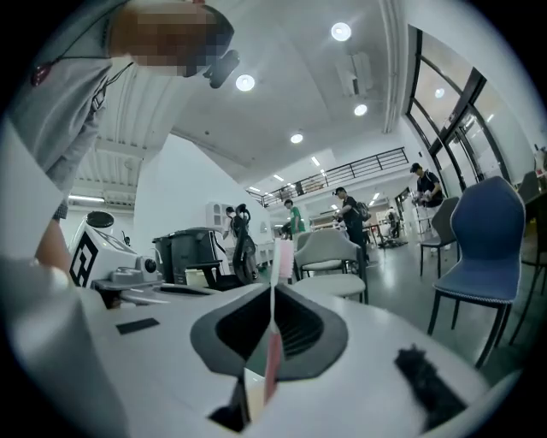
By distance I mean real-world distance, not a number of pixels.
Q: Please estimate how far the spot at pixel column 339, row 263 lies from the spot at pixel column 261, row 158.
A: 287.3in
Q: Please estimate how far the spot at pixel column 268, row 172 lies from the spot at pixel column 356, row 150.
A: 202.2in
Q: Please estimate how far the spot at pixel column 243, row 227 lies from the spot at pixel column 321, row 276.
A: 28.3in
